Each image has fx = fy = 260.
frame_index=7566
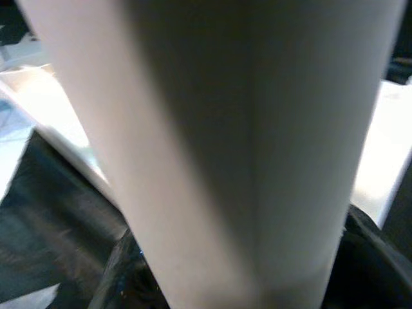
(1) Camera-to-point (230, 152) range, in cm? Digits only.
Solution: 4.5
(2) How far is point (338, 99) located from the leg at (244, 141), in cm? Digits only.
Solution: 1.8
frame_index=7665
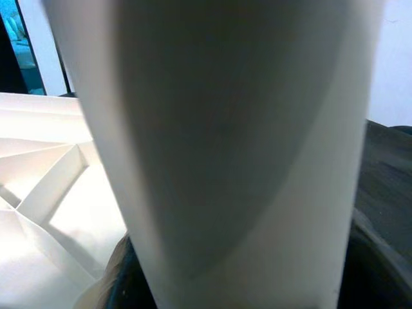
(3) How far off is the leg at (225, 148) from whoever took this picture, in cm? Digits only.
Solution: 4.6
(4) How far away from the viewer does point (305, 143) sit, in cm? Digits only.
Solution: 4.7
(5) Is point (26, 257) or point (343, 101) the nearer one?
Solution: point (343, 101)
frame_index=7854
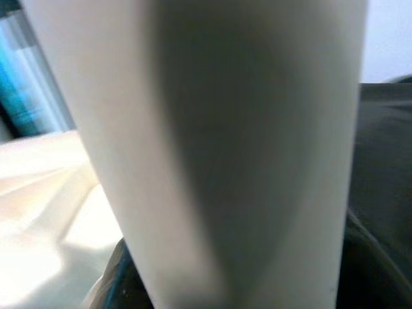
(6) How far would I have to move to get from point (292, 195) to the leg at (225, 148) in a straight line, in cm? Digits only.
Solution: 1.4
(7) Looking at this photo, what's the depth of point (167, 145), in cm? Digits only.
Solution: 4.0
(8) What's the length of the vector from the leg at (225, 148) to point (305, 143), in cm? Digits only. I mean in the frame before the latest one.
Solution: 1.5
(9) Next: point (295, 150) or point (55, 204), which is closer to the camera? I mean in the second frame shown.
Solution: point (295, 150)
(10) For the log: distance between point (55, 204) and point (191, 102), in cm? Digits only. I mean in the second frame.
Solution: 22.8
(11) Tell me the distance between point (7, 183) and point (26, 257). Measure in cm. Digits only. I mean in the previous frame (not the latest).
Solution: 8.3
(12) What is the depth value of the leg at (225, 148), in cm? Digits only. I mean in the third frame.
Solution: 4.0
